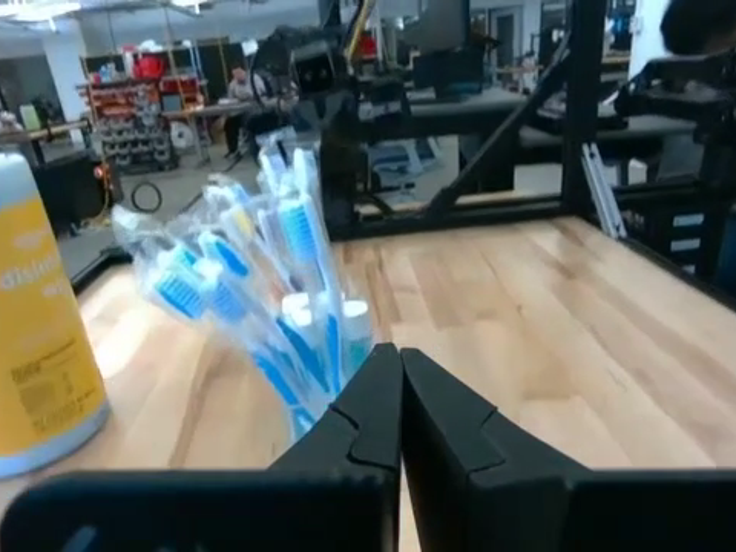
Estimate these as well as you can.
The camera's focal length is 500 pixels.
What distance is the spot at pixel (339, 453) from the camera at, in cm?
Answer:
About 6.2cm.
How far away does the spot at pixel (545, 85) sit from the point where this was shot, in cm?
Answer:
64.2cm, roughly.
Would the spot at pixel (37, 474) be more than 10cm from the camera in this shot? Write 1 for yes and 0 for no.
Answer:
1
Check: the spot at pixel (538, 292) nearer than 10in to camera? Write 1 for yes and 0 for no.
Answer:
0
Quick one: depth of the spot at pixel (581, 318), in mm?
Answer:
Around 469mm.
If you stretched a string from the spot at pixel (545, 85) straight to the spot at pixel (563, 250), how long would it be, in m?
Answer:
I'd say 0.215m.
